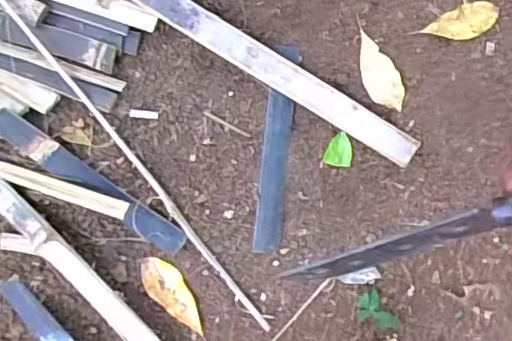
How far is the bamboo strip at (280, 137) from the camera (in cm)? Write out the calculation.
Endpoints: (288, 46), (264, 254)
Real span ≈ 25.0 cm
Span in the image = √((288 - 264)² + (254 - 46)²) = 209 px
Focal length ≈ 610 px
Distance = focal length × real span / span in the image = 610 × 25.0 / 209 = 73.0 cm
